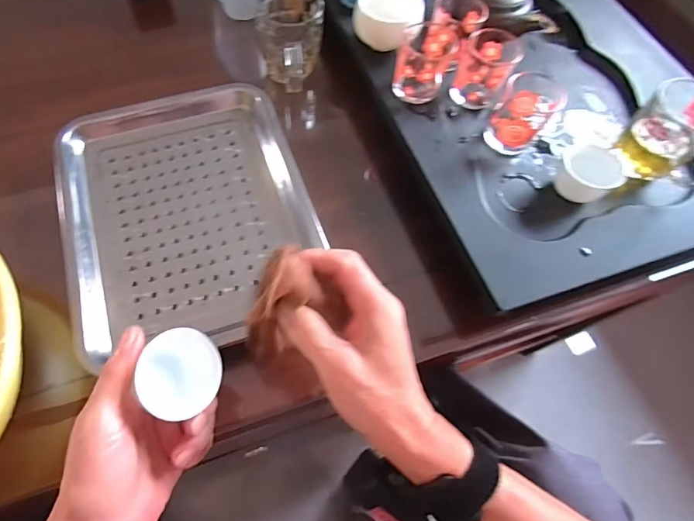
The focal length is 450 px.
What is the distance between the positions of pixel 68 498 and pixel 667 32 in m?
1.261

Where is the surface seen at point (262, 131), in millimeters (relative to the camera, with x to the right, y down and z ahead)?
(-96, -146, 487)

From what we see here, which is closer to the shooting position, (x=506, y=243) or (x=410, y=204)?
(x=506, y=243)

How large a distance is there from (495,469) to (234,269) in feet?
0.878

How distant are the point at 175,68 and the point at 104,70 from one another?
97 mm

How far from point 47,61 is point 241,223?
0.417m

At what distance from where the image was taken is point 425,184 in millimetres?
478

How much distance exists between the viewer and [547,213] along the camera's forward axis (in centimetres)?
47.3

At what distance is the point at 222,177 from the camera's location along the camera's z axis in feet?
1.536

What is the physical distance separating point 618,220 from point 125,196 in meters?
0.496

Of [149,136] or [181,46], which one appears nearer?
[149,136]

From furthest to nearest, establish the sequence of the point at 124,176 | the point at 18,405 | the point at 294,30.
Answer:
the point at 294,30
the point at 124,176
the point at 18,405

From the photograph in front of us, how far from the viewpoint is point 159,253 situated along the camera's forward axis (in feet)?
1.386

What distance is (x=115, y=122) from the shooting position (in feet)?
1.527

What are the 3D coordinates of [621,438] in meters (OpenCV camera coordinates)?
(0.631, 0.410, 1.140)

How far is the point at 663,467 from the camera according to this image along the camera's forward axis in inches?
43.19

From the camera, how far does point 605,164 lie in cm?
45.4

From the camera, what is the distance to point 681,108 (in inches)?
18.98

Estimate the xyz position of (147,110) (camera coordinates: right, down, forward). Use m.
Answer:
(-0.228, -0.172, 0.481)

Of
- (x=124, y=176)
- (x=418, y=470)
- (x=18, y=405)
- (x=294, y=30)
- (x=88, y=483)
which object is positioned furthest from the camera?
(x=294, y=30)

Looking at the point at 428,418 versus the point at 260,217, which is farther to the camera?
the point at 260,217

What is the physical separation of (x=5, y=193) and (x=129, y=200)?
0.157m

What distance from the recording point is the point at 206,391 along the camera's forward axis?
28.6cm
